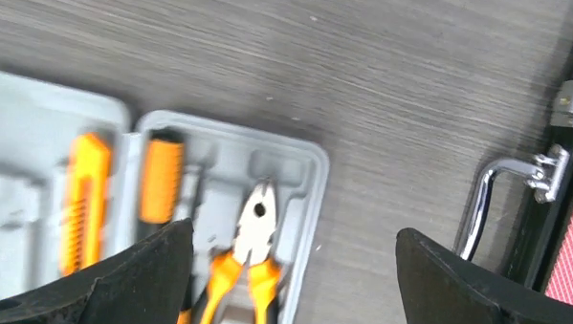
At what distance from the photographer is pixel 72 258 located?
0.276m

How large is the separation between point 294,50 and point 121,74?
0.116 meters

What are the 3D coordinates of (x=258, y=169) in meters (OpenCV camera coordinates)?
(-0.018, 0.005, 0.280)

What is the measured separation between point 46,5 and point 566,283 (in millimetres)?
386

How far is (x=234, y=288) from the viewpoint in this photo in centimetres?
28.0

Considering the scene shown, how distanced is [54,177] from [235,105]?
0.435 feet

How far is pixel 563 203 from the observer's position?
23.9cm

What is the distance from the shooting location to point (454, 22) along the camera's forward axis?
0.265 meters

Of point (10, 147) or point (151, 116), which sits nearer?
point (151, 116)

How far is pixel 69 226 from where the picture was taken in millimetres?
272

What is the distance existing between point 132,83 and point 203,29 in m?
0.059

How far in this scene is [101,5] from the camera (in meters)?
0.275

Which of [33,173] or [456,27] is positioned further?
[33,173]

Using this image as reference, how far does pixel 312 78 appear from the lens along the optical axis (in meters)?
0.274

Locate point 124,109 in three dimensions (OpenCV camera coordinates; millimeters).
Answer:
(-101, -33, 263)

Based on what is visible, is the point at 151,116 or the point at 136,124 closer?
the point at 151,116

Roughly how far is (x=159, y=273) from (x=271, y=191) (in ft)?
0.514

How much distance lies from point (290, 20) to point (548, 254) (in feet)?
0.709

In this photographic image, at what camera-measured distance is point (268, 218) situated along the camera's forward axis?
0.879 ft

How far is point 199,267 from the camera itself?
0.280 m

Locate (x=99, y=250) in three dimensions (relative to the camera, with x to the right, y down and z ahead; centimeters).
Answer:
(-12.4, 5.9, 27.5)
